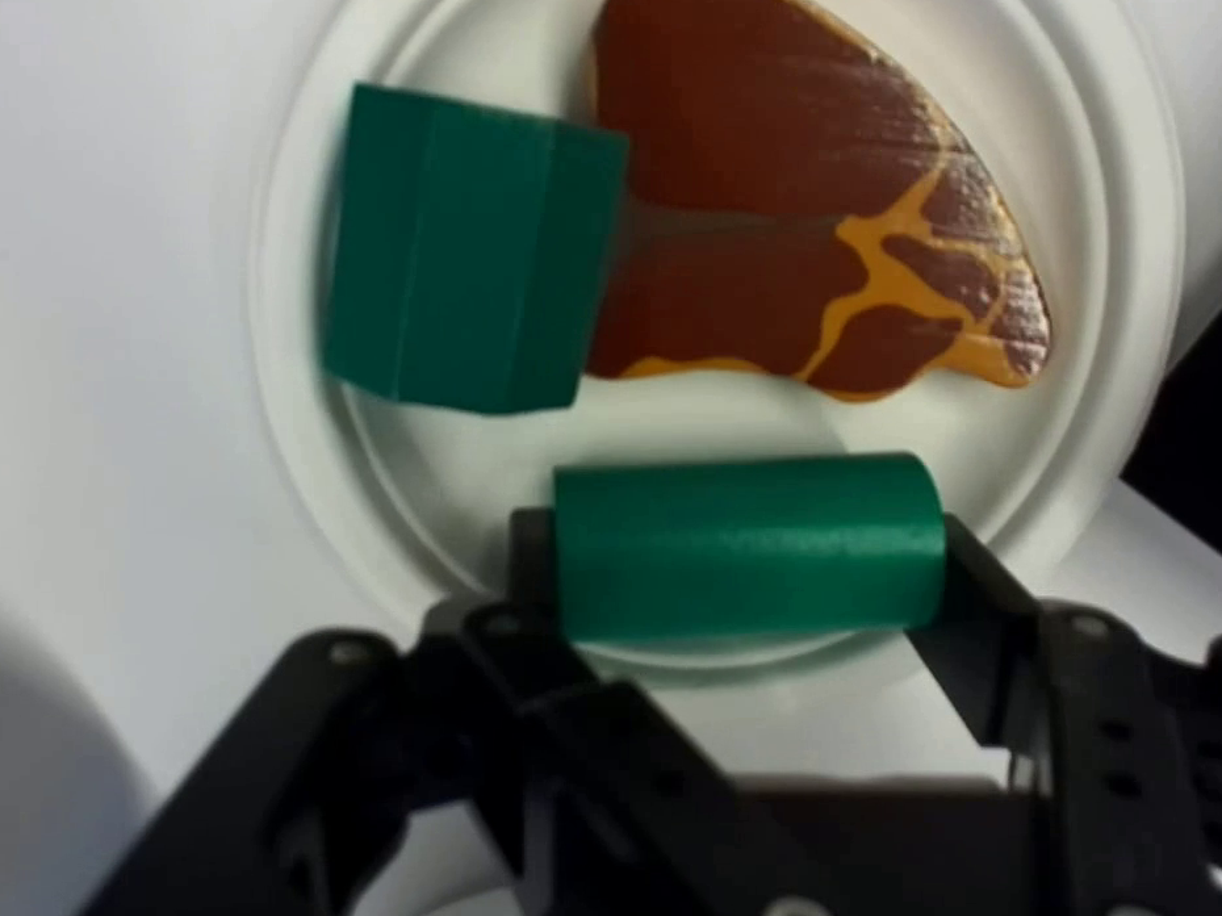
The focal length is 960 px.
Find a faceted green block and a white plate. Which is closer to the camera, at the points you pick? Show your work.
Faceted green block: pixel (477, 183), depth ≈ 13.6 cm
White plate: pixel (414, 476), depth ≈ 16.9 cm
Compare the depths: 13.6 < 16.9
Answer: faceted green block
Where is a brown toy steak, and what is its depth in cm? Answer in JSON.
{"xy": [828, 268], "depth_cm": 16.0}
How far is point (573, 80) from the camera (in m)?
0.157
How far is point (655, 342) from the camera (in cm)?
16.2
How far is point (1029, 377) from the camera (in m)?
0.168
